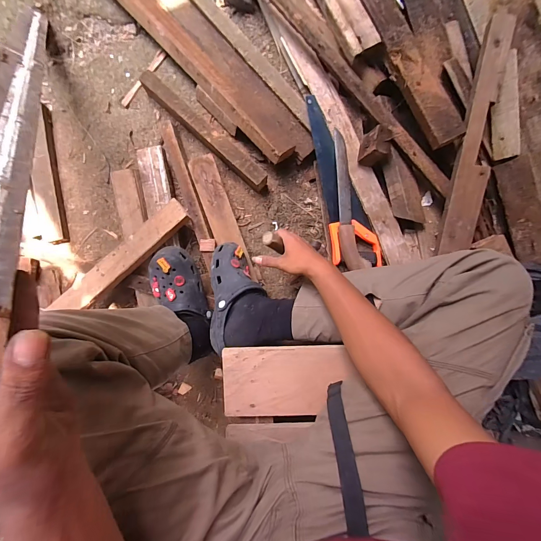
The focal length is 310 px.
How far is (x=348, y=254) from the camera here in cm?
72.2

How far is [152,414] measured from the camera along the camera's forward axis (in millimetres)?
350

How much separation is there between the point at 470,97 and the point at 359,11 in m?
0.30

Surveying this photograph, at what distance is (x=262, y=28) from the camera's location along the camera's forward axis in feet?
2.67

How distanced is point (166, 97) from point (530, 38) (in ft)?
2.53

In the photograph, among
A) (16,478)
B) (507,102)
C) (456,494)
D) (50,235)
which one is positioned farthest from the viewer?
(50,235)

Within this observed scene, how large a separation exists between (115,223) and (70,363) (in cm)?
58.1

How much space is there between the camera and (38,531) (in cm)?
19.4

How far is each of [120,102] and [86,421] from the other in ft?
2.60

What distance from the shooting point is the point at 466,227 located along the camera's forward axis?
2.176 ft

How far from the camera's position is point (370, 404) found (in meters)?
0.43

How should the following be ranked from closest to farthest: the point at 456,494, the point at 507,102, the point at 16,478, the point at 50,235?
the point at 16,478 < the point at 456,494 < the point at 507,102 < the point at 50,235

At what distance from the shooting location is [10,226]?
0.22 metres

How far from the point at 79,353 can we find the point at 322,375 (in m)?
0.35

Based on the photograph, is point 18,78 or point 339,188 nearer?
point 18,78

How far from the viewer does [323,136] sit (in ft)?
2.46

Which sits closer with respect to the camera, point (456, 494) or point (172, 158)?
point (456, 494)

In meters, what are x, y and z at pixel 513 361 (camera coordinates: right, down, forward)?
(0.324, 0.122, 0.413)

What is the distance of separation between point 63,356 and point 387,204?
703 millimetres

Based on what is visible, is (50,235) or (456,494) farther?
(50,235)

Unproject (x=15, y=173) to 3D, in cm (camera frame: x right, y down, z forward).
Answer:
(-22.2, -8.5, 27.0)

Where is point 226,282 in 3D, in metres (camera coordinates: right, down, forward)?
(-0.090, 0.025, 0.637)

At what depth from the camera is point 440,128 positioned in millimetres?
642
